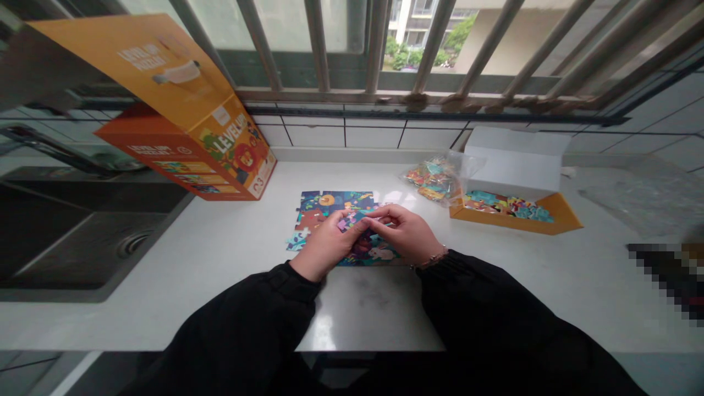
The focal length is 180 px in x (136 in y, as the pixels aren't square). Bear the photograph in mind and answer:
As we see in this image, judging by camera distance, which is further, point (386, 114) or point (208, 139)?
point (386, 114)

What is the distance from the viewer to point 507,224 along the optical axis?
1.272 feet

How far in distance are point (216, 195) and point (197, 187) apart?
0.040 meters

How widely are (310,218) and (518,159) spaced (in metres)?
0.528

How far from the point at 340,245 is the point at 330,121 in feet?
1.246

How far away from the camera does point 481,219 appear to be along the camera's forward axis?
1.283ft

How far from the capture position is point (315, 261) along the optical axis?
250 mm

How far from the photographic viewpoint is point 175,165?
30.6 centimetres

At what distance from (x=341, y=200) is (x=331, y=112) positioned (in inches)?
10.71

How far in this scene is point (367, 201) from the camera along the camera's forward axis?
43.6 cm

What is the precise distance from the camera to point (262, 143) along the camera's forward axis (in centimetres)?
44.5

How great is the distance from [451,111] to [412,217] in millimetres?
353

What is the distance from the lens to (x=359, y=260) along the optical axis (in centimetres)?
33.6

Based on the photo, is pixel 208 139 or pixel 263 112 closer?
pixel 208 139

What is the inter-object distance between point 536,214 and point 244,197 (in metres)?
0.653

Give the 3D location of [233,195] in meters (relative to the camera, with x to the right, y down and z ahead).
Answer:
(-0.281, -0.011, 0.400)

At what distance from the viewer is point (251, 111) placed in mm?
400

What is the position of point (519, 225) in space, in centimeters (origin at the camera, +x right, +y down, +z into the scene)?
(35.6, 7.8, 38.6)

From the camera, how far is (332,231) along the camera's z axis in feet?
0.944

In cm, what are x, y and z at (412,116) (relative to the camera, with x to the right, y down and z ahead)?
(12.9, -25.9, 41.4)

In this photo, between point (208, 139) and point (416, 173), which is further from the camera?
point (416, 173)
